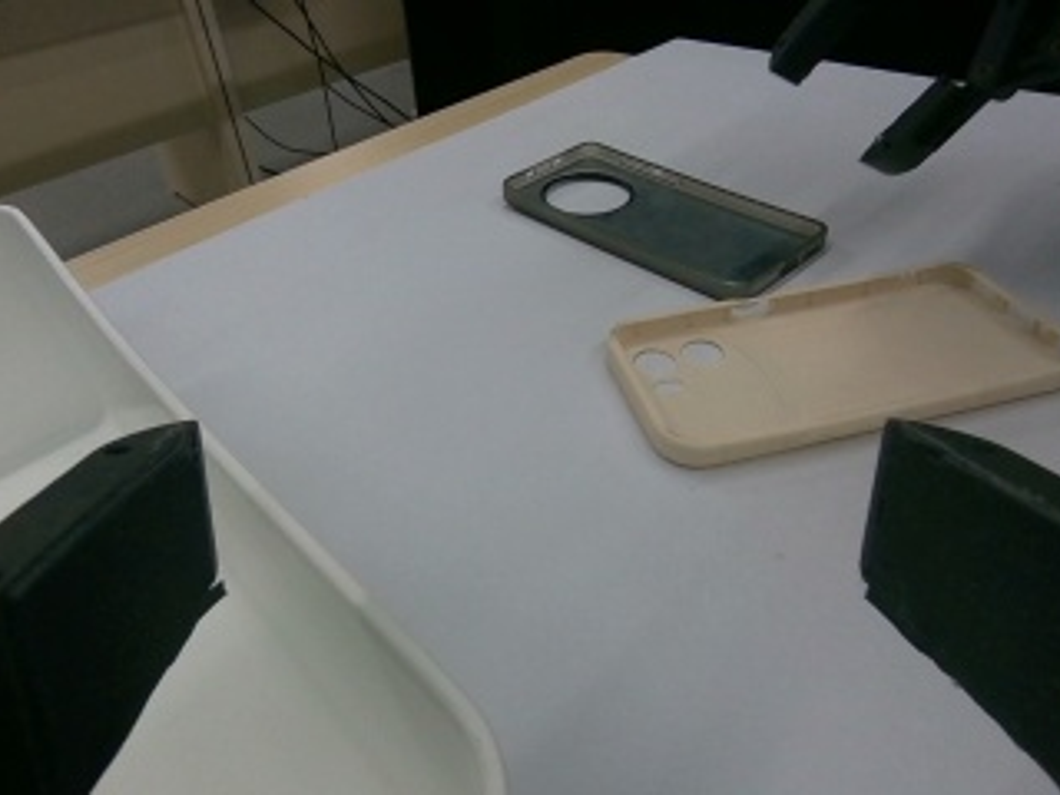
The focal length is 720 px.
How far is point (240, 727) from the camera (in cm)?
19.8
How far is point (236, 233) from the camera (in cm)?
43.1
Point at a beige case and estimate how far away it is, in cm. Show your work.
Pixel: (849, 352)
Edges: (627, 401), (1051, 324)
Span in the image = √((1051 − 627)² + (401 − 324)²) = 431 px
Actual span ≈ 17.5 cm
Depth = focal length × actual span / span in the image = 720 × 17.5 / 431 = 29.2 cm
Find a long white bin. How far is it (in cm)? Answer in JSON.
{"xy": [28, 379], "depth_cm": 26.8}
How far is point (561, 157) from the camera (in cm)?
45.7
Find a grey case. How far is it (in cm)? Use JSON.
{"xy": [664, 216], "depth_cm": 39.1}
